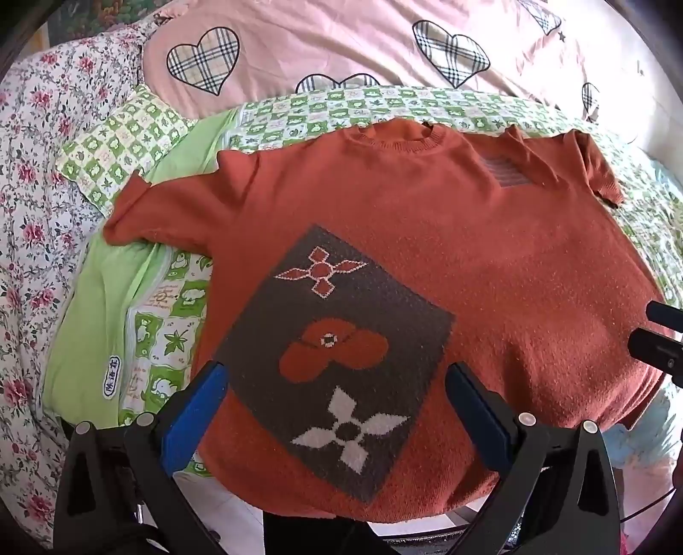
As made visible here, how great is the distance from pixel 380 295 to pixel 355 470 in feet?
0.42

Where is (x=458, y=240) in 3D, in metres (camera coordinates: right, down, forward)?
(0.116, -0.044, 0.228)

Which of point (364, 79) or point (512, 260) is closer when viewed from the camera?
point (512, 260)

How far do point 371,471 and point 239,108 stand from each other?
0.72 metres

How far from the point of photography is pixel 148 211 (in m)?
0.33

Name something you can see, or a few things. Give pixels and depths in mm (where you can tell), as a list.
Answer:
- floral cover (38,213)
- green checked pillow (124,136)
- green checked sheet (341,111): 438 mm
- small rust-orange knit sweater (427,238): 234 mm

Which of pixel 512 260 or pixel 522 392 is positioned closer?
pixel 522 392

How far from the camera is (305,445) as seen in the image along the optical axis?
0.474ft

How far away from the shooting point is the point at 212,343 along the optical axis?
0.19 m

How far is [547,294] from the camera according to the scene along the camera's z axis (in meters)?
0.18

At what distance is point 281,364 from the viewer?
0.559ft

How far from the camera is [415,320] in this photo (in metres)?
0.18

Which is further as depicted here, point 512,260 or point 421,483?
point 512,260

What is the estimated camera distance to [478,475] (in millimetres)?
119

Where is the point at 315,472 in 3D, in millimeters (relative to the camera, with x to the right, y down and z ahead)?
(-13, 117, 137)

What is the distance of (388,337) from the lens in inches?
6.75

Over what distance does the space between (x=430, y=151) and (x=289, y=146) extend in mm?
220

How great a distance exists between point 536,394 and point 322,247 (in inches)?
8.42
